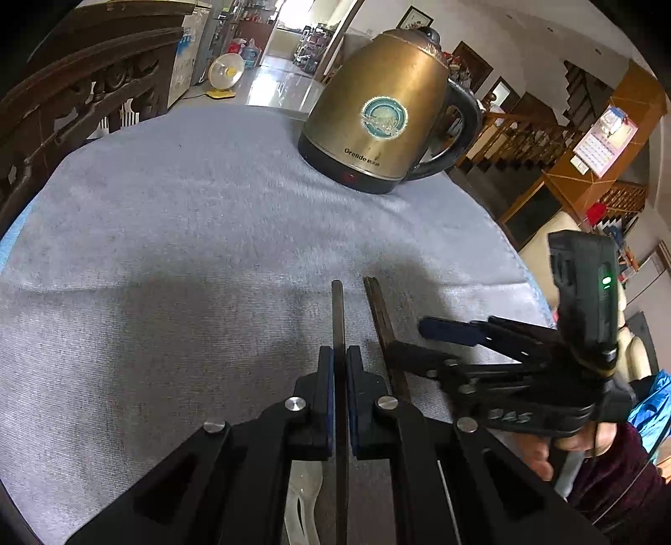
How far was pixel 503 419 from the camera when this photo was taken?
0.337ft

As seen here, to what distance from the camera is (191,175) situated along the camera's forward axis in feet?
0.684

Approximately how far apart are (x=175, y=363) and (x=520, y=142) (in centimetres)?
389.6

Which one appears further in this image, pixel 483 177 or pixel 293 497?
pixel 483 177

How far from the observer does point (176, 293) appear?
0.149 meters

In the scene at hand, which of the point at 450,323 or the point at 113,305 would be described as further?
the point at 450,323

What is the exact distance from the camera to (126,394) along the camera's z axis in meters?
0.102

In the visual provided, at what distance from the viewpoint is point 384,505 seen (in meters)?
0.125

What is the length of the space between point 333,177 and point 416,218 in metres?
0.124

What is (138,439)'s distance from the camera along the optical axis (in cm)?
9.2

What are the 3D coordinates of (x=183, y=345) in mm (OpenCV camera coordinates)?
(-92, 35, 135)

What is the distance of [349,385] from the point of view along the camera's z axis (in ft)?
0.314

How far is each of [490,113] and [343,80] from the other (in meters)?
3.067

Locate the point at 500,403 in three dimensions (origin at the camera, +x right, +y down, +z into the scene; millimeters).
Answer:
(80, 56, 97)

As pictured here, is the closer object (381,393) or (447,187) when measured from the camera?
(381,393)

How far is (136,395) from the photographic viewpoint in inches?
4.13

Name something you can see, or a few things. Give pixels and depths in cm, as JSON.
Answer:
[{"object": "brass-coloured electric kettle", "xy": [386, 113], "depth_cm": 22.6}, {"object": "thin dark chopstick", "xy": [338, 319], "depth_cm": 14.3}]

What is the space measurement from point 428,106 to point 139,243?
32.0 cm
